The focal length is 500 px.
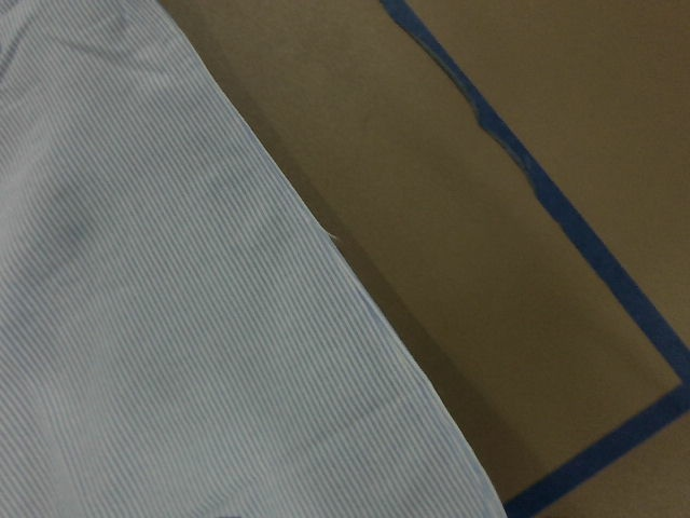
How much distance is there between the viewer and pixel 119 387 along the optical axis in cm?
21.6

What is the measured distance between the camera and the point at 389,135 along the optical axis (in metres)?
0.228

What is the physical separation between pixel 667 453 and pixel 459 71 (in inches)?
7.15

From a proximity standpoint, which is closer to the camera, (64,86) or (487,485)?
(487,485)

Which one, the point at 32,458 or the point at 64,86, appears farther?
the point at 64,86

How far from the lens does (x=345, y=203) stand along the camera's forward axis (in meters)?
0.227

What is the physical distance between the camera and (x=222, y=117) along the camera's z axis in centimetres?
23.4

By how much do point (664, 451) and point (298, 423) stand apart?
0.147 metres

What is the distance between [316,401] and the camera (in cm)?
20.5

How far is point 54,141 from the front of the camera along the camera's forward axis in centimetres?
24.4

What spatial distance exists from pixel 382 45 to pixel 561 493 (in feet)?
0.686

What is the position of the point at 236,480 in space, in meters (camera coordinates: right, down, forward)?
(-0.045, 0.092, 0.205)

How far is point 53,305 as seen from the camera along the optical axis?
0.735ft

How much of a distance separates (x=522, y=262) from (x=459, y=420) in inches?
2.82

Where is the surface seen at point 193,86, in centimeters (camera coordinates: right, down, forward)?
(-7.3, -8.1, 23.8)

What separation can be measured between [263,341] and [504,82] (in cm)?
15.6

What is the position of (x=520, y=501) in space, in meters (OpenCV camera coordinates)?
(0.071, 0.099, 0.203)

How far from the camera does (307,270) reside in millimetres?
215

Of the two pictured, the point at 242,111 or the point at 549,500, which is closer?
the point at 549,500

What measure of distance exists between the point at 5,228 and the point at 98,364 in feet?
0.262

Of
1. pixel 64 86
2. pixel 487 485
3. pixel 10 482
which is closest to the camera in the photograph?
pixel 487 485

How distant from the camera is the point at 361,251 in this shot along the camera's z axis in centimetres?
22.3

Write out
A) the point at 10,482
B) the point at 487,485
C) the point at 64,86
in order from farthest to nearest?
1. the point at 64,86
2. the point at 10,482
3. the point at 487,485
